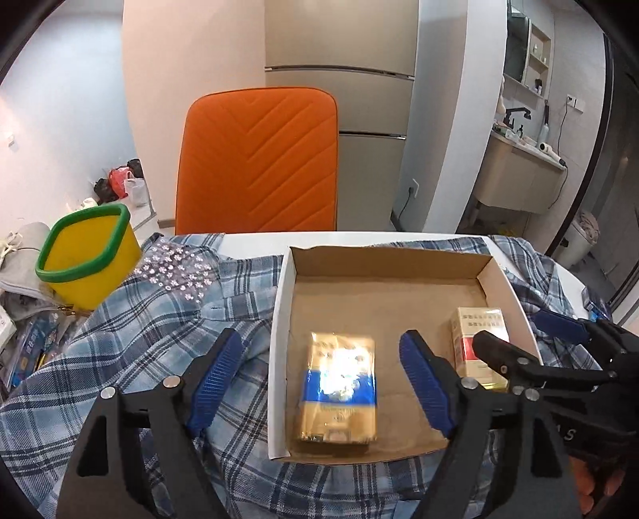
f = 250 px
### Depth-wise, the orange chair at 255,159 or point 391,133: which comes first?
orange chair at 255,159

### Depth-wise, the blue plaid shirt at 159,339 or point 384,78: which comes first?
blue plaid shirt at 159,339

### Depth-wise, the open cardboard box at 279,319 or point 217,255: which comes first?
open cardboard box at 279,319

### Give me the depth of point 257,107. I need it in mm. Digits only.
389

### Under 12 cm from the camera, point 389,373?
No.

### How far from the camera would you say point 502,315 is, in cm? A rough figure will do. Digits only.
20

